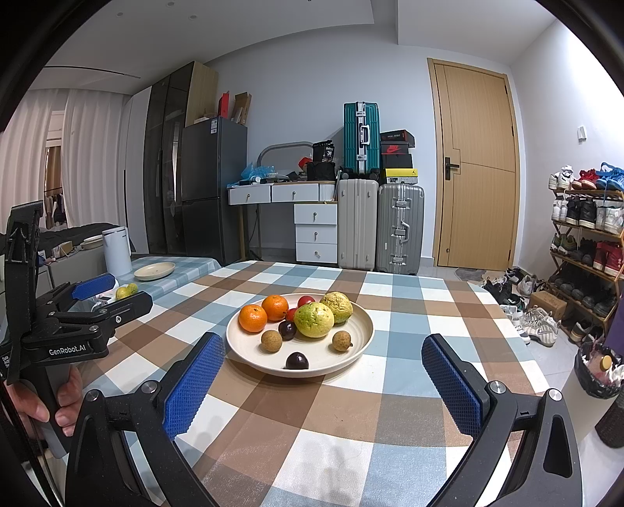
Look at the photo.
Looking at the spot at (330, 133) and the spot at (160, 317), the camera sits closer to the spot at (160, 317).
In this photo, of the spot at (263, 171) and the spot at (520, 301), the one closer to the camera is the spot at (520, 301).
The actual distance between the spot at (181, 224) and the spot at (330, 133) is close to 1.82 meters.
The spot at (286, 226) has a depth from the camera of 2.41 meters.
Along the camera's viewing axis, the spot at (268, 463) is 0.14 meters out.
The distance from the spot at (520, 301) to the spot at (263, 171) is 2.39 meters.
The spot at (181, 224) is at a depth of 2.24 meters.
